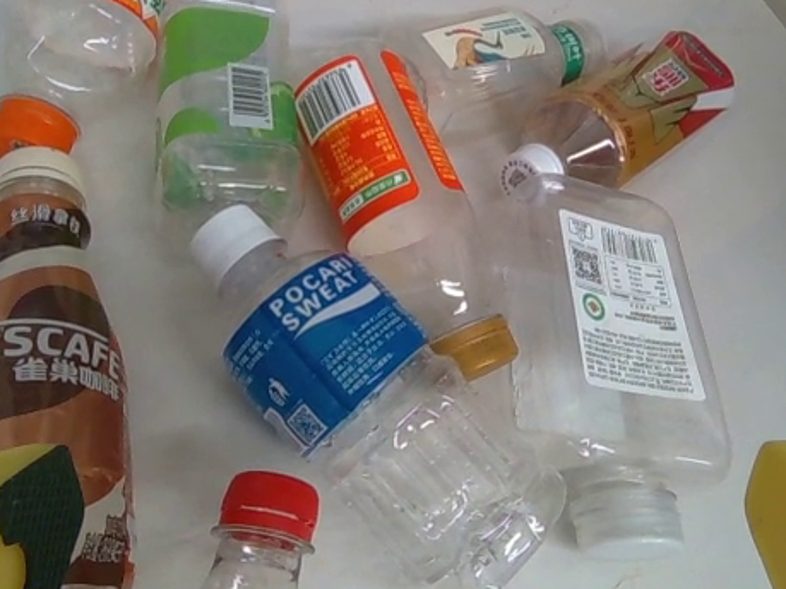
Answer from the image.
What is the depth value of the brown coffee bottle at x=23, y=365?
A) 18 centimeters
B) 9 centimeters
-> A)
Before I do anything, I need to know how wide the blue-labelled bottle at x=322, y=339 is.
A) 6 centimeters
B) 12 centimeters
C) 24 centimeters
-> A)
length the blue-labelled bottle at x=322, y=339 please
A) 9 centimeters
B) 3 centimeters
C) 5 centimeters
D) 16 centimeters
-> D)
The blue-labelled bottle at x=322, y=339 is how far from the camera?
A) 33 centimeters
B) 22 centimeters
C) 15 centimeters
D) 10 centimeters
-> B)
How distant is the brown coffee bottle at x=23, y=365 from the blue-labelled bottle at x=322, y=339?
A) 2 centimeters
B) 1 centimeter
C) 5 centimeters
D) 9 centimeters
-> D)
